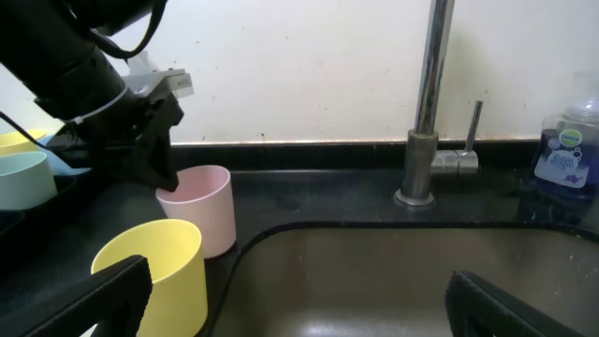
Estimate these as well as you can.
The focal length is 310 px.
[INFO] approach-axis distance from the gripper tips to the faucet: 0.287 m
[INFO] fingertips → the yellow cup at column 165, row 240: 0.214 m
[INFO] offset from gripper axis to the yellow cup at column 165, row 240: 0.122 m left and 0.107 m down
